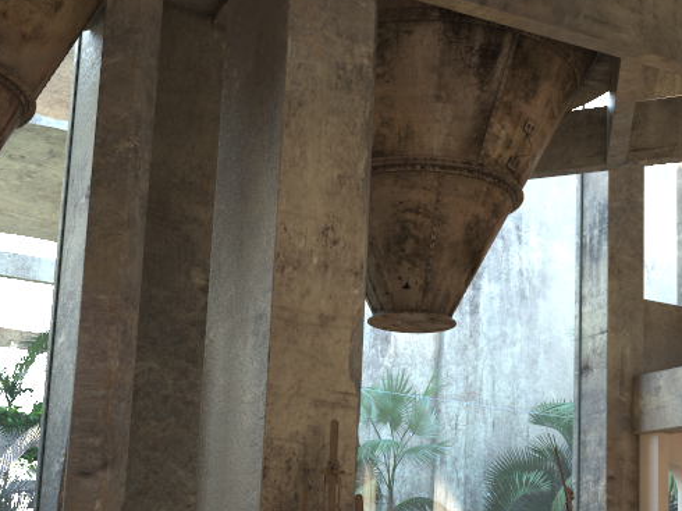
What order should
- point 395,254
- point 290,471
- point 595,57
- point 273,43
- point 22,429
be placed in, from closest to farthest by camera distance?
point 290,471 < point 273,43 < point 395,254 < point 595,57 < point 22,429

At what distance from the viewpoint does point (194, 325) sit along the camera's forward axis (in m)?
11.0

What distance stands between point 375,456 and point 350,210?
4561cm

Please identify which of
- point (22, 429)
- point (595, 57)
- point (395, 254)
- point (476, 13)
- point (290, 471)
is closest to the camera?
point (290, 471)

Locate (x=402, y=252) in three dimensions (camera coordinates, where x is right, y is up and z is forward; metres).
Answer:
(0.55, 0.02, 11.12)

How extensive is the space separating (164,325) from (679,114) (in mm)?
5780

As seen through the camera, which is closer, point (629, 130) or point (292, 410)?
point (292, 410)

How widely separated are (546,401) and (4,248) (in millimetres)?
38924

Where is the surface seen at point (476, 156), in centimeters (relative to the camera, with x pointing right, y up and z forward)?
(118, 86, 1106)

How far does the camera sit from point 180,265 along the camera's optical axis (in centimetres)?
1108

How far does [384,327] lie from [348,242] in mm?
4007

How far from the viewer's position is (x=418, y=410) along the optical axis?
171 ft

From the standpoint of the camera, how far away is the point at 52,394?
11111 millimetres

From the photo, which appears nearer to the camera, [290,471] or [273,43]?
[290,471]

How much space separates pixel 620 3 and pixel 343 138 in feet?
12.2

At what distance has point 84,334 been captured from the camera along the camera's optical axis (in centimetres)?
850

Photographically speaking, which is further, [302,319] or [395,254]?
[395,254]

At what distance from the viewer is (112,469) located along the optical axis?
8.25 m

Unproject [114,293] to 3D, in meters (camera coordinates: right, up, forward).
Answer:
(-1.59, -0.26, 8.53)

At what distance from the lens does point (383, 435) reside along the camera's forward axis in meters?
54.2

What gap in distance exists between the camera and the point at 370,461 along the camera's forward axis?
53133mm

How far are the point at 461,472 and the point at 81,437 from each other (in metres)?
48.9

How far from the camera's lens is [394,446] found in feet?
166
